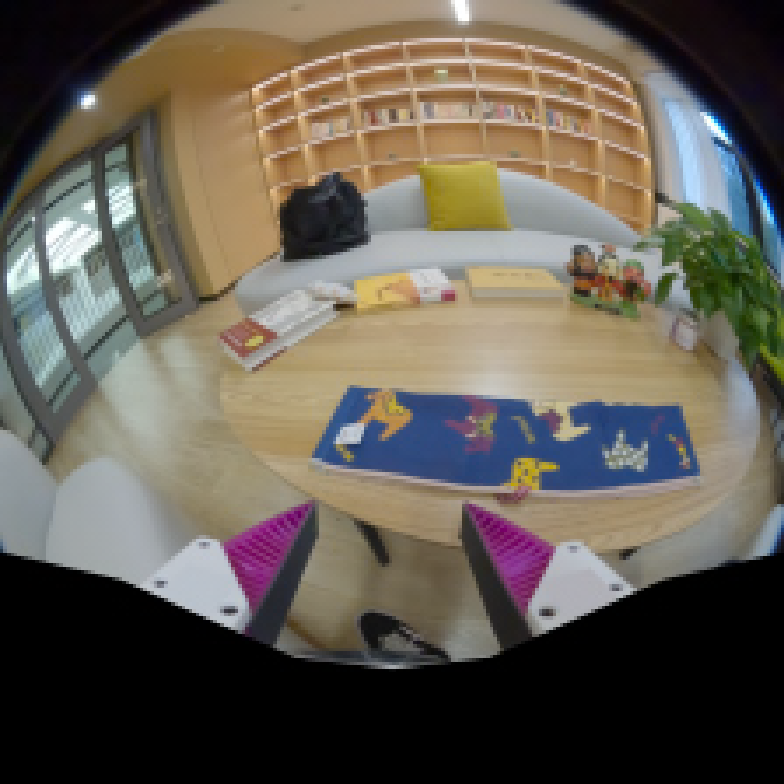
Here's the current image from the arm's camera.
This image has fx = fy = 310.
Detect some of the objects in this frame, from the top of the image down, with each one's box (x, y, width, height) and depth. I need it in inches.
- yellow pillow: [416, 161, 95, 70]; 46.6 in
- gray sofa: [234, 168, 428, 147]; 48.2 in
- black bag: [280, 172, 91, 90]; 40.8 in
- colorful figurine: [567, 245, 31, 53]; 19.6 in
- colorful figurine: [595, 245, 25, 56]; 19.2 in
- colorful figurine: [623, 259, 28, 42]; 18.0 in
- book: [466, 266, 101, 32]; 23.3 in
- book: [354, 270, 101, 45]; 24.3 in
- book: [220, 290, 116, 81]; 20.0 in
- blue folded cloth: [312, 385, 388, 112]; 12.5 in
- black shoe: [357, 612, 95, 50]; 19.3 in

